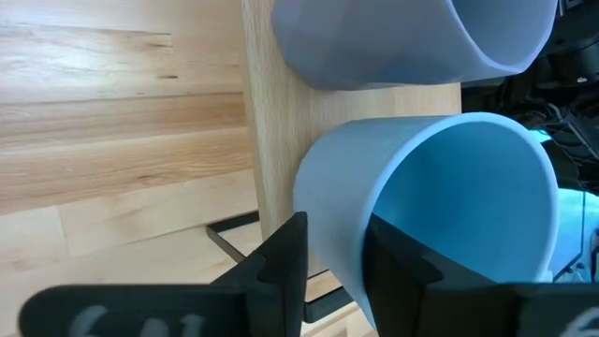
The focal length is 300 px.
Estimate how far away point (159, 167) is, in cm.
26.7
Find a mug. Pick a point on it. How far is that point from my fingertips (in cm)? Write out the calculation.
Where the fingertips would meet: pixel (330, 224), depth ≈ 11.0 cm
Mug: pixel (357, 43), depth ≈ 11.7 cm
Forward = object depth − fingertip depth = 11.7 − 11.0 = 0.7 cm
Right of the fingertips ≈ 1.1 cm
Down from the fingertips ≈ -6.9 cm
Distance = √(forward² + right² + down²) = √(0.7² + 1.1² + (-6.9)²) = 7.0 cm
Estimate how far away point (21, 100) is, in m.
0.213
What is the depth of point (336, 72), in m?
0.146
